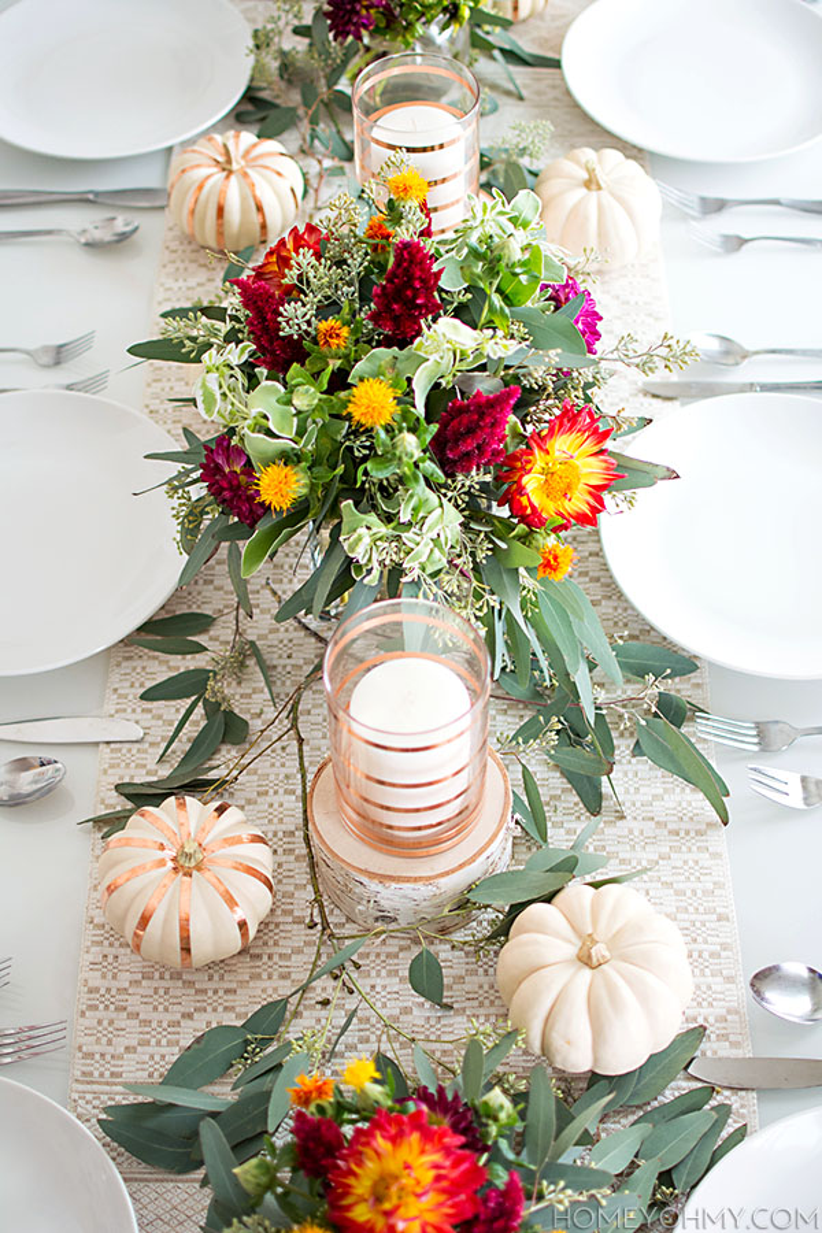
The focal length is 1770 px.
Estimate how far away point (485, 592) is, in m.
1.04
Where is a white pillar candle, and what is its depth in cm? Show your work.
Pixel: (410, 741)
Edge pixels: (410, 655), (411, 826)
Span in the image = sqrt((411 - 410)^2 + (826 - 655)^2) = 171 px
Physical span ≈ 9.6 cm
Depth = focal length * physical span / span in the image = 1770 * 9.6 / 171 = 99.4 cm
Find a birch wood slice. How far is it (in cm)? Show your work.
Pixel: (402, 872)
Edge pixels: (317, 870), (510, 844)
Span in the image = sqrt((510 - 317)^2 + (870 - 844)^2) = 195 px
Physical span ≈ 11.5 cm
Depth = focal length * physical span / span in the image = 1770 * 11.5 / 195 = 104.4 cm
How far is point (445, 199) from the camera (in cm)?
126.7
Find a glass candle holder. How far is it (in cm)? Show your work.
Pixel: (408, 725)
Edge pixels: (403, 599), (411, 854)
Span in the image = sqrt((411 - 403)^2 + (854 - 599)^2) = 255 px
Physical span ≈ 14.5 cm
Depth = focal length * physical span / span in the image = 1770 * 14.5 / 255 = 100.6 cm
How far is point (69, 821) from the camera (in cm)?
115.2
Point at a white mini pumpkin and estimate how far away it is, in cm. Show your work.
Pixel: (595, 978)
Edge pixels: (514, 924), (676, 1032)
Span in the image = sqrt((676 - 514)^2 + (1032 - 924)^2) = 195 px
Physical span ≈ 11.0 cm
Depth = focal length * physical span / span in the image = 1770 * 11.0 / 195 = 99.8 cm
